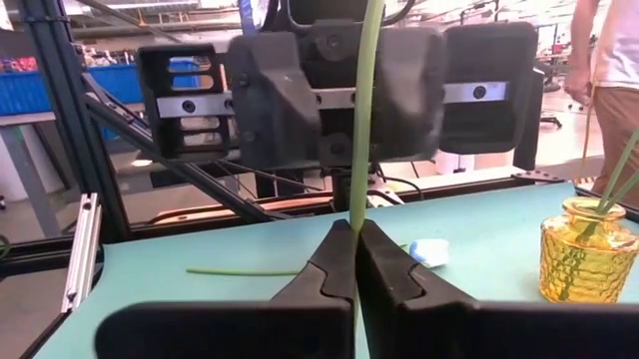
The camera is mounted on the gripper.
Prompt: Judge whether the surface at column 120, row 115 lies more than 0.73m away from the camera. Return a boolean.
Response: false

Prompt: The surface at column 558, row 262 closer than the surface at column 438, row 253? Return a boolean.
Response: true

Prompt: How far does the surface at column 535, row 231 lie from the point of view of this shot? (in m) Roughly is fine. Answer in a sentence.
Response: I'd estimate 0.44m.

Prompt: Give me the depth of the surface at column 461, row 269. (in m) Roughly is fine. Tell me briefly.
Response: Around 0.38m.

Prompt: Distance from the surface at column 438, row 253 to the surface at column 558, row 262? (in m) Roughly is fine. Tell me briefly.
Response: Just about 0.12m.

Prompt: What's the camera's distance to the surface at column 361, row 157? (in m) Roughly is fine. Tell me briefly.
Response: Roughly 0.09m from the viewpoint.

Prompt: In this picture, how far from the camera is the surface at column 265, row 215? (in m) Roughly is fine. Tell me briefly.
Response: Depth: 0.49m.

